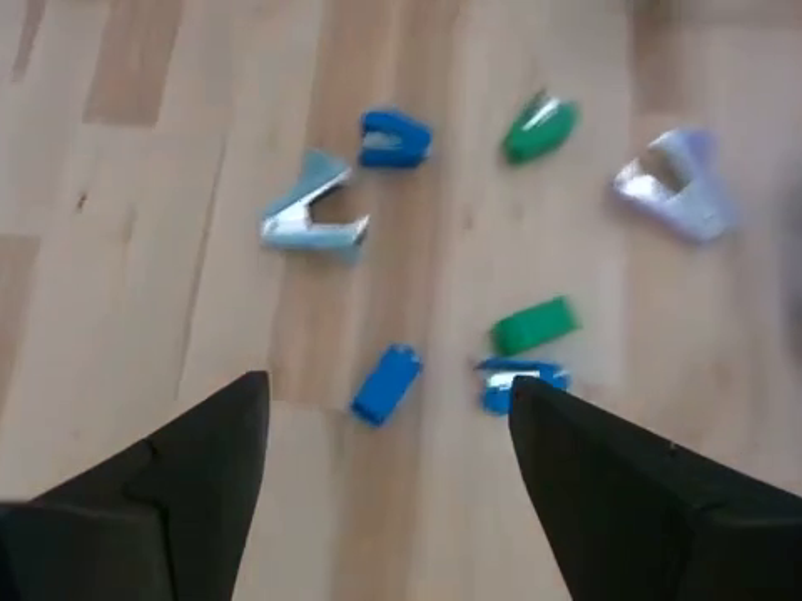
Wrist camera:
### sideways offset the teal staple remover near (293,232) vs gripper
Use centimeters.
left by 3.5 cm

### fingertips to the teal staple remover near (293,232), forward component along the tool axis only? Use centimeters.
17.3 cm

